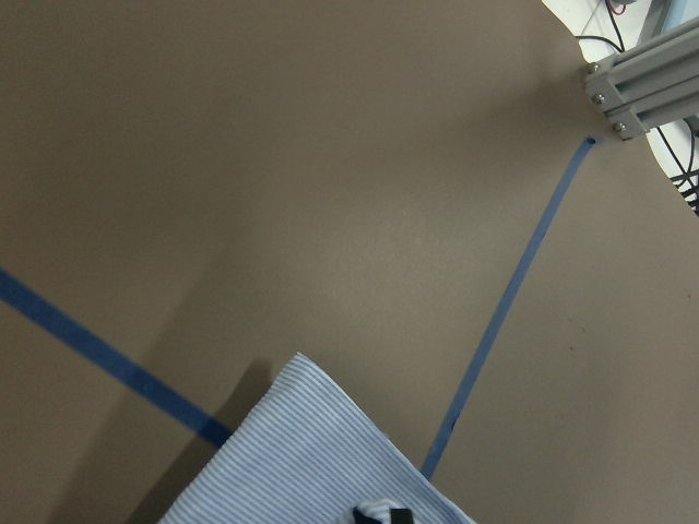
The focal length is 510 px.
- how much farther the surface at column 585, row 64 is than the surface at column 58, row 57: 0.20 m
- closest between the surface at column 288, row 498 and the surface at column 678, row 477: the surface at column 288, row 498
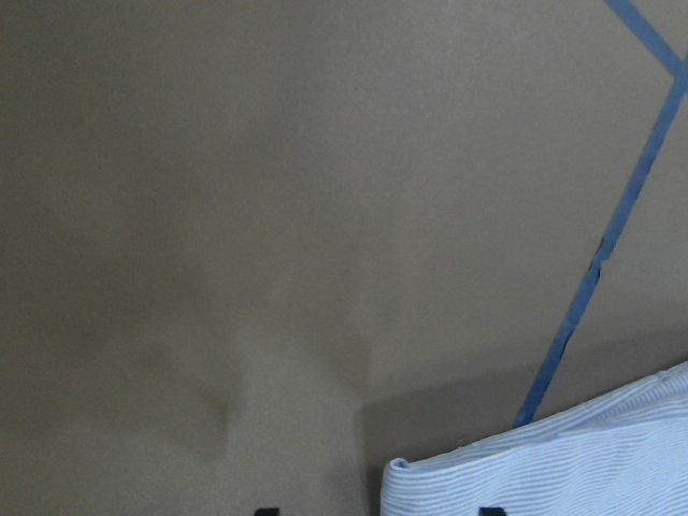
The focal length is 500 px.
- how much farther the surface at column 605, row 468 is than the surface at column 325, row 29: 0.08 m
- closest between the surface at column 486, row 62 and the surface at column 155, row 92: the surface at column 155, row 92
